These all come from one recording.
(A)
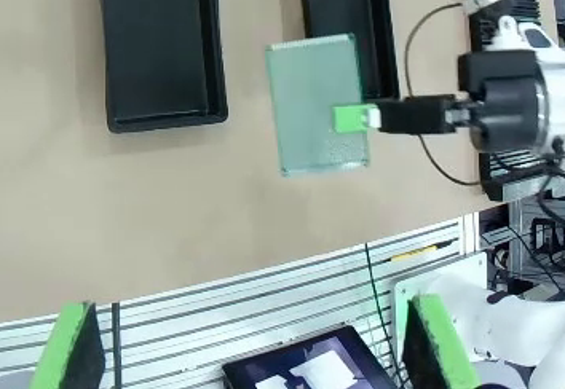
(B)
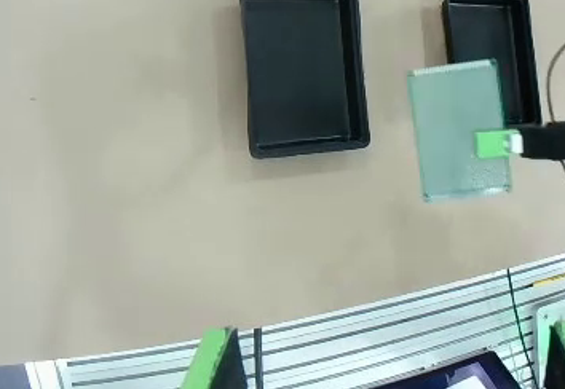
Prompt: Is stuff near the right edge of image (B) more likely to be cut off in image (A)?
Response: No.

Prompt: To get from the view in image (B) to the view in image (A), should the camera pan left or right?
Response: Right.

